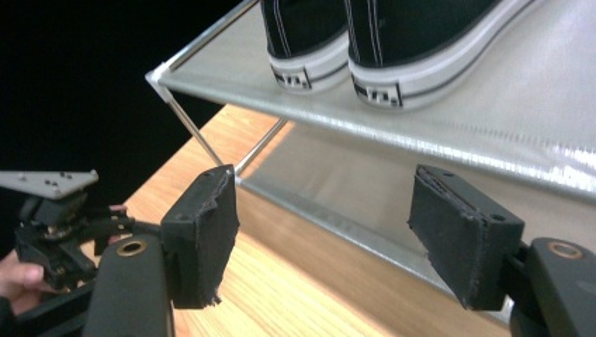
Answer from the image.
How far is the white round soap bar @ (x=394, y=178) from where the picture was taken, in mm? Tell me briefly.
This image doesn't seem to have a white round soap bar in it.
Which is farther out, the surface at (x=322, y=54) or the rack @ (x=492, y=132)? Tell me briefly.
the surface at (x=322, y=54)
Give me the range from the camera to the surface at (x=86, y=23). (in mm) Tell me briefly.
Looks like 744 mm.
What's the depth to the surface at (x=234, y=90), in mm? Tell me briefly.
I'd estimate 255 mm.
